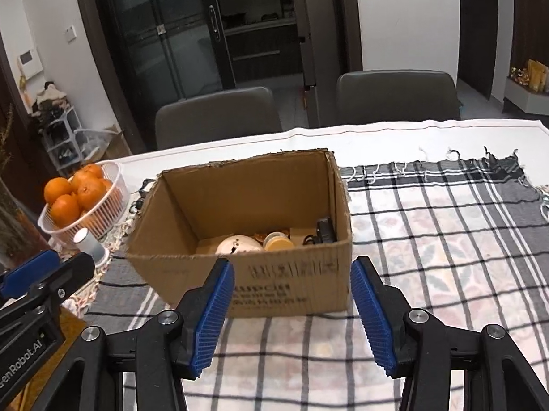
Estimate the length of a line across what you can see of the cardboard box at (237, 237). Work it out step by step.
Real span ≈ 19.9 cm
Edges: (232, 160), (244, 316)
Span in pixels = √((244 - 232)² + (316 - 160)²) = 156 px
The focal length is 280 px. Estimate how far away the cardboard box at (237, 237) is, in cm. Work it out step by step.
Depth = focal length × real span / span in pixels = 280 × 19.9 / 156 = 35.7 cm
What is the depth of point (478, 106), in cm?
222.4
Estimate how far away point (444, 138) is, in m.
0.588
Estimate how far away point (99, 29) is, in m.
1.176
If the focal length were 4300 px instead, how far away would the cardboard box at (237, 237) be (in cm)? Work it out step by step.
Depth = focal length × real span / span in pixels = 4300 × 19.9 / 156 = 548.5 cm
